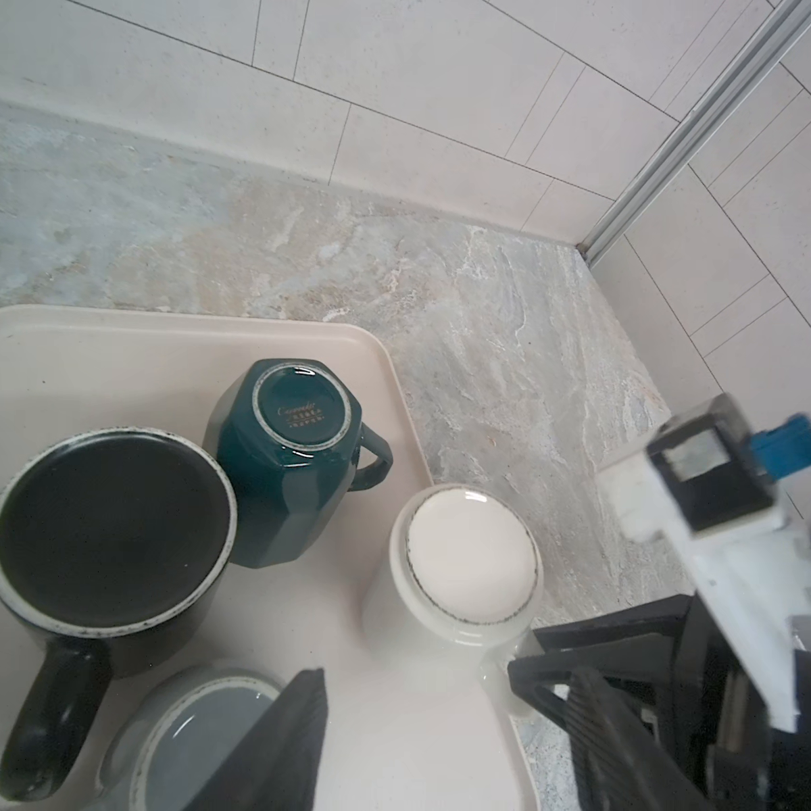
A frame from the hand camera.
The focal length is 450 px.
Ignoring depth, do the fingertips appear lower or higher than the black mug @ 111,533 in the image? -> lower
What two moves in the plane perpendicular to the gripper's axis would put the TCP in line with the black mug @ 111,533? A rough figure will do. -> left: 13 cm, then down: 2 cm
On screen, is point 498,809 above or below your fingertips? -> below
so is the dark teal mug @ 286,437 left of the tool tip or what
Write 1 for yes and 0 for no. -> 1
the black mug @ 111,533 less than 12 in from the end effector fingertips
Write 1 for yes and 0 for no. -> 1
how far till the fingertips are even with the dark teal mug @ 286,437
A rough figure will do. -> 12 cm
